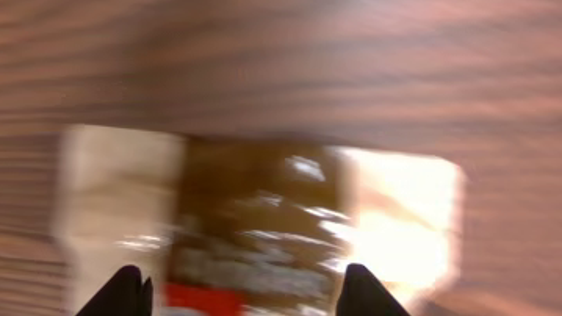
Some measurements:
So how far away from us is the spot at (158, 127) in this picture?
20.1 cm
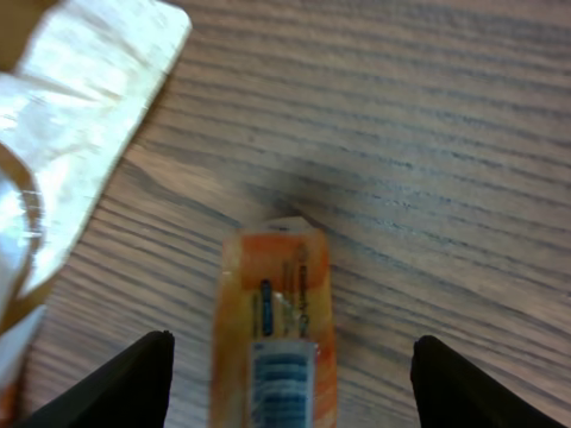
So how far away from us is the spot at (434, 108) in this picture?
13.8 cm
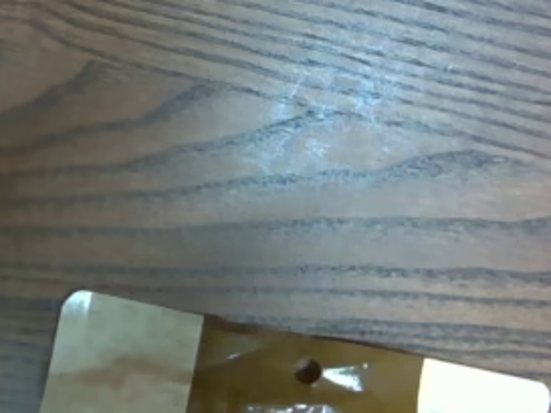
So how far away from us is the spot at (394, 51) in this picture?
20.1 cm
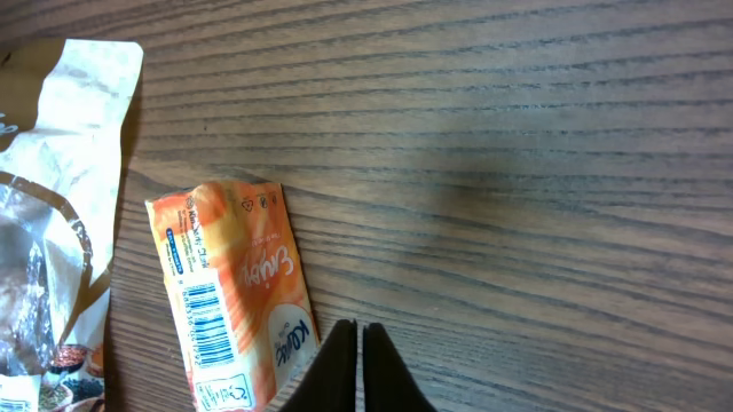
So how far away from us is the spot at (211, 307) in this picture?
11.8 cm
